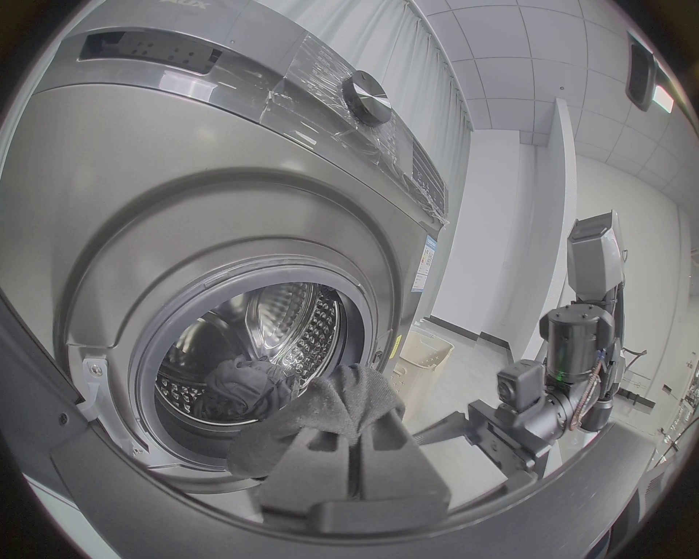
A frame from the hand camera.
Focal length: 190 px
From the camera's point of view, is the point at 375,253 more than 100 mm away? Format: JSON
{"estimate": true}
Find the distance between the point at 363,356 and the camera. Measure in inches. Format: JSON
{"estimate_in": 11.9}
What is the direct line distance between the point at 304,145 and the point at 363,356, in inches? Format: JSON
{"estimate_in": 11.8}
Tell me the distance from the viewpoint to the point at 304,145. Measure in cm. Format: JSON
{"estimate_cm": 12.6}
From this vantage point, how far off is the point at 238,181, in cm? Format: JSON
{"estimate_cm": 11.2}
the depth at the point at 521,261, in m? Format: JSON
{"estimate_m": 1.773}
